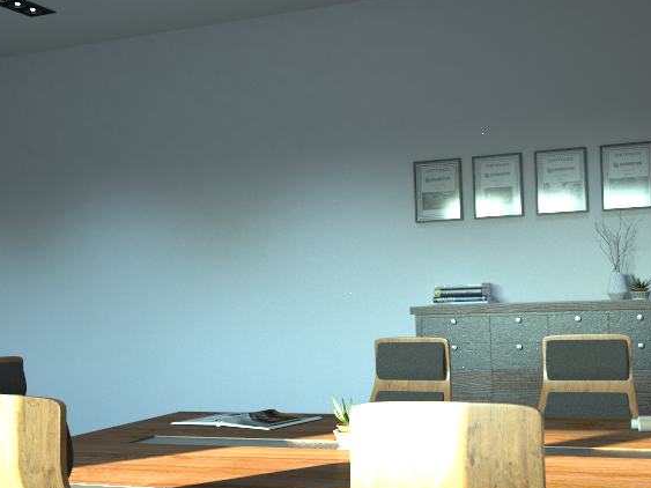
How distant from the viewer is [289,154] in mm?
8603

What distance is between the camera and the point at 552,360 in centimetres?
471

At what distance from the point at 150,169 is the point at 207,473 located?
6.21m

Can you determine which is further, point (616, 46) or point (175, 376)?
point (175, 376)

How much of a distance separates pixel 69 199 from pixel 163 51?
5.34 ft

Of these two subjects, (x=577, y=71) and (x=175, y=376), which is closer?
(x=577, y=71)

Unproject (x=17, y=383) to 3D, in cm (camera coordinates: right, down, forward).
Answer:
(-136, 61, 447)

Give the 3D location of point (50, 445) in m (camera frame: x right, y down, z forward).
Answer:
(-0.65, 0.48, 2.40)

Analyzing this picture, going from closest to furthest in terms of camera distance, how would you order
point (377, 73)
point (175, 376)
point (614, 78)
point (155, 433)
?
point (155, 433) → point (614, 78) → point (377, 73) → point (175, 376)

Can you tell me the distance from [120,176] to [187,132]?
783mm

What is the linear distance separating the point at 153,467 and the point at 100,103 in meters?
6.52

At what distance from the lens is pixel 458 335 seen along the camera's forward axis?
724cm

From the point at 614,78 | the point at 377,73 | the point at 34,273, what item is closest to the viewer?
the point at 614,78

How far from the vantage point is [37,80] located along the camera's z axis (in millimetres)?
9628

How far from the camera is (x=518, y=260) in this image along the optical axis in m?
7.83

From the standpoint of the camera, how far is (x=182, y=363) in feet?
29.3

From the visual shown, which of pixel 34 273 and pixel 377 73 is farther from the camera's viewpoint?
pixel 34 273

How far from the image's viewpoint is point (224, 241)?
8809 mm

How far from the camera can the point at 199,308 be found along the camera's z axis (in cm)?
888

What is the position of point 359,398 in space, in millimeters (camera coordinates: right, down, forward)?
(271, 1256, 8292)

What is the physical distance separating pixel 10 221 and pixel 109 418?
212 cm

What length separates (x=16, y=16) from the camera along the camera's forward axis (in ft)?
27.7

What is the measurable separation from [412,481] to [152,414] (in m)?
7.28
